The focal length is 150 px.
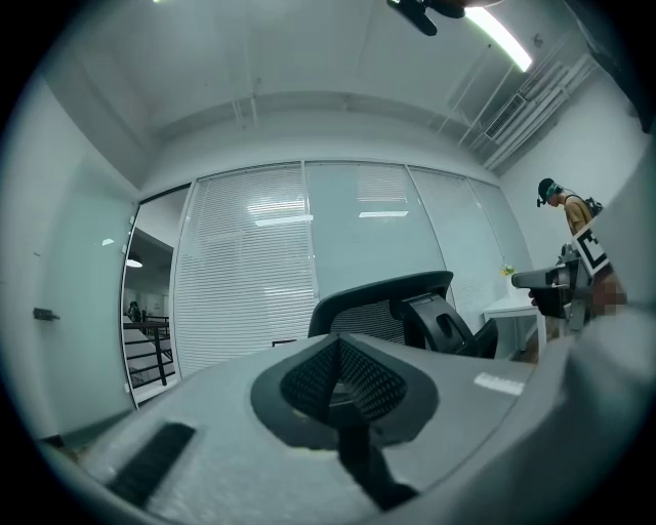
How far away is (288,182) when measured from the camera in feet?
3.968

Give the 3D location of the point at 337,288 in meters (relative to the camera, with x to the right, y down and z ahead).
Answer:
(0.049, 0.183, 1.007)

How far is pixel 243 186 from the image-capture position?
1.158 m

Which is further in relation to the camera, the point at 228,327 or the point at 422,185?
the point at 422,185

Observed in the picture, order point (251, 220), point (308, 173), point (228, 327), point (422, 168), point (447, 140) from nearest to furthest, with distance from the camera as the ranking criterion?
point (228, 327) → point (251, 220) → point (308, 173) → point (422, 168) → point (447, 140)

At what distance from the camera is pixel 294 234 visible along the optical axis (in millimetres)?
1080

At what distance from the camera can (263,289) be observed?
949 mm

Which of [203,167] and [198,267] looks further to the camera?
[203,167]

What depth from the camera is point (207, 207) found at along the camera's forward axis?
3.500 ft

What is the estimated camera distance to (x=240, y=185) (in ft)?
3.802

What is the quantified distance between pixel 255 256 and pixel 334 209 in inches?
26.94

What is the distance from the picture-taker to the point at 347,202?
3.961ft

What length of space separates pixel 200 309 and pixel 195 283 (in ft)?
0.624

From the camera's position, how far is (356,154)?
54.32 inches

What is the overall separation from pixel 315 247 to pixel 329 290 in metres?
0.313

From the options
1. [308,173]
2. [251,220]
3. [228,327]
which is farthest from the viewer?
[308,173]

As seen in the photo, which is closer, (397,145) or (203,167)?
(203,167)

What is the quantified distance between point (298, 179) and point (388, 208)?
31.92 inches

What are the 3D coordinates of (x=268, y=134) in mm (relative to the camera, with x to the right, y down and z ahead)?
(-682, -1383, 1349)

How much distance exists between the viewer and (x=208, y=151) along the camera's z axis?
4.017 ft

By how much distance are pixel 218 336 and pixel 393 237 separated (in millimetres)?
1439

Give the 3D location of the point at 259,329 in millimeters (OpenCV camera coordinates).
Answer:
(-442, 432, 875)

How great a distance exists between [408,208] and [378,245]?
50.8cm
